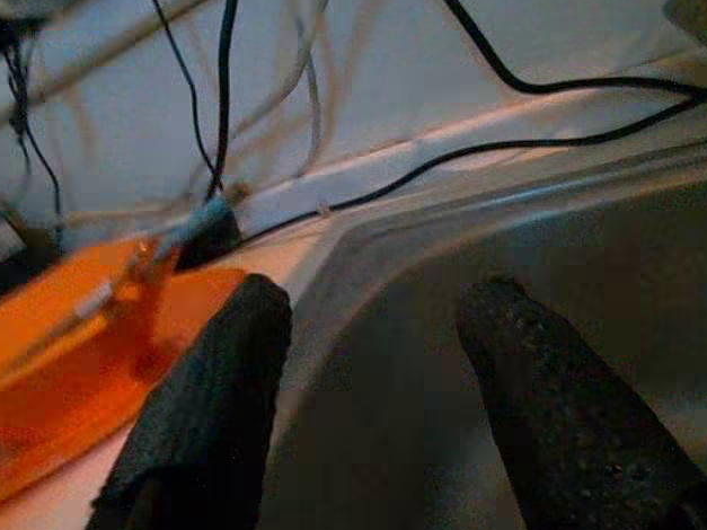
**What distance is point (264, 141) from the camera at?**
38.5 centimetres

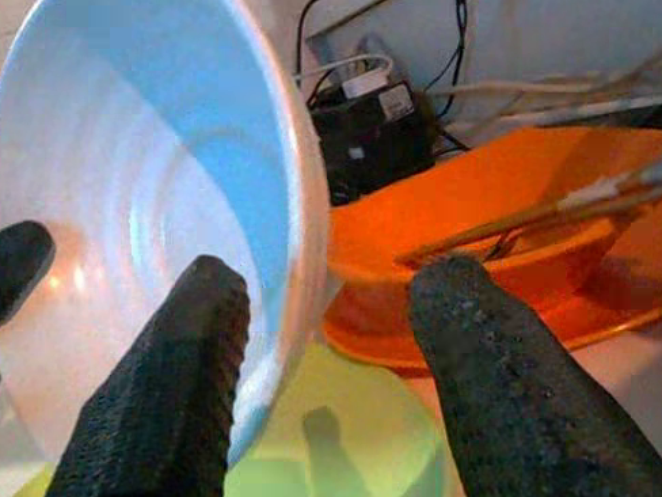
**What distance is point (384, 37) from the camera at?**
67.3 centimetres

